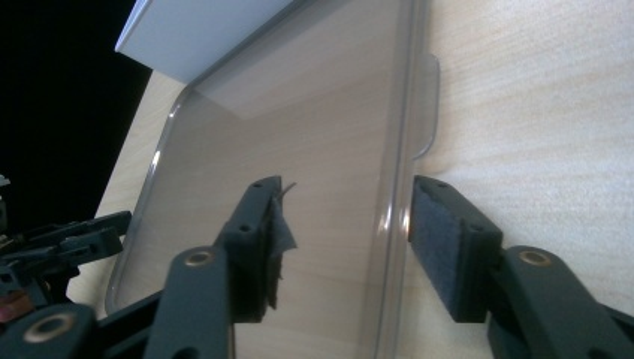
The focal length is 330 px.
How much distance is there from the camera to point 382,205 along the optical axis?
0.387 ft

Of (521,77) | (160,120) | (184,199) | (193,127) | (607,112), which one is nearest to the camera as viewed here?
(607,112)

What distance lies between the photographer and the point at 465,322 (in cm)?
7.3

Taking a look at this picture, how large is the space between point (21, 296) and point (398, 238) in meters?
0.317

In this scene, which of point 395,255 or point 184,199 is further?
point 184,199

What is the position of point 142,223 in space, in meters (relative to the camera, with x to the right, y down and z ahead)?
(-0.182, 0.045, 0.340)

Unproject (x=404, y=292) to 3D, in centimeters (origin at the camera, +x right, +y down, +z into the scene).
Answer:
(2.6, 3.3, 9.5)

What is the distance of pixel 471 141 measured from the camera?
0.101 m

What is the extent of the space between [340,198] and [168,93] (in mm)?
382

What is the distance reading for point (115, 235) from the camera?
0.280 metres

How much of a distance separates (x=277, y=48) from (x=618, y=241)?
8.99 inches

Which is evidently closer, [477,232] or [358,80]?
[477,232]

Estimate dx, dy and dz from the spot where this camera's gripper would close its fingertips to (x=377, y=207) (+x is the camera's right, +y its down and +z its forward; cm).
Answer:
(1.4, 0.2, 0.8)

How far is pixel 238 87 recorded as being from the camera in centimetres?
27.4

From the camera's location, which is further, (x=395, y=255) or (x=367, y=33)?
(x=367, y=33)

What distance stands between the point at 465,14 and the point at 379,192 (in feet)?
0.287

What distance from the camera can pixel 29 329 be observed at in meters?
0.052

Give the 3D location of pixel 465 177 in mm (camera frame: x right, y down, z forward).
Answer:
(45, -1, 97)

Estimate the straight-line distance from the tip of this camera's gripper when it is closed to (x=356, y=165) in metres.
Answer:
0.036

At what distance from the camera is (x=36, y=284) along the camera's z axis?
0.252 m

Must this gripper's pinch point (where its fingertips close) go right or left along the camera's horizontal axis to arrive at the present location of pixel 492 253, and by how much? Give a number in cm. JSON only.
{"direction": "right", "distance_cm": 2.8}

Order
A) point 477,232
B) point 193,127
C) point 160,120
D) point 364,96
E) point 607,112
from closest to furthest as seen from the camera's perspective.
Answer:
point 477,232
point 607,112
point 364,96
point 193,127
point 160,120

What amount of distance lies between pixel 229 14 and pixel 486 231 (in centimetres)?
27.3

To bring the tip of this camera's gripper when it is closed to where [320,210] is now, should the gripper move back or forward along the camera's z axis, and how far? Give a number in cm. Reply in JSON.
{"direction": "forward", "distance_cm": 4.3}

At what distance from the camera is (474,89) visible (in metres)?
0.123

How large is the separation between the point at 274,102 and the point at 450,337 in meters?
0.179

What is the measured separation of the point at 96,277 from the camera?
381mm
